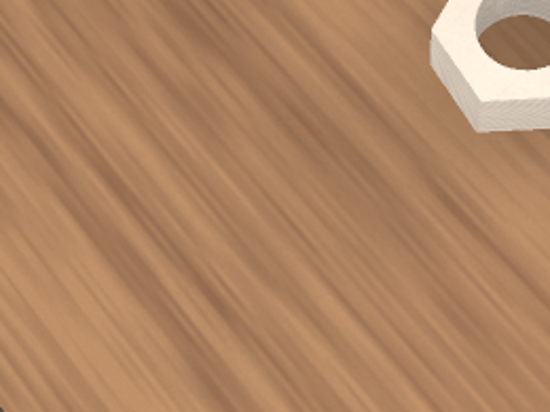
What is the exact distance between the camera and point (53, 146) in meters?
0.259

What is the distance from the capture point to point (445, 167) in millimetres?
247

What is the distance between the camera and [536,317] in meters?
0.235

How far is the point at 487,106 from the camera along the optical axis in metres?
0.235
